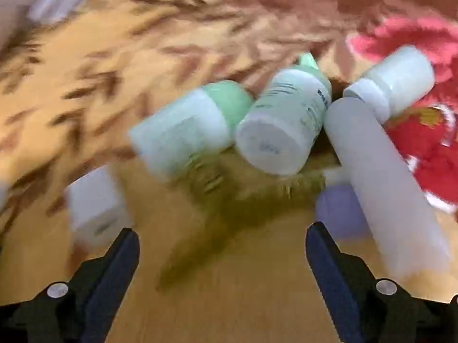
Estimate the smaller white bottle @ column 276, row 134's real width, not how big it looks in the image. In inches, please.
~1.7 in
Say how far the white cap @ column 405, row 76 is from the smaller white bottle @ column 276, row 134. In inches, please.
~4.2 in
